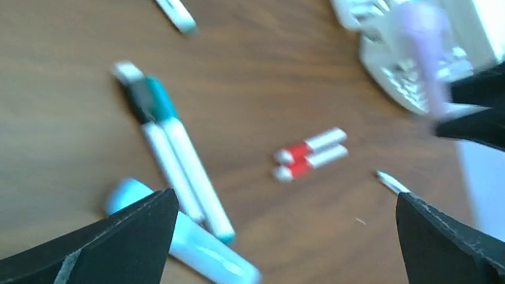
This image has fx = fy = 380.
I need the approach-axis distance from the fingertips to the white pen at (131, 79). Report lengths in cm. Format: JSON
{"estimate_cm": 9.8}
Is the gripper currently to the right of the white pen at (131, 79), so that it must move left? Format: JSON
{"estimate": true}
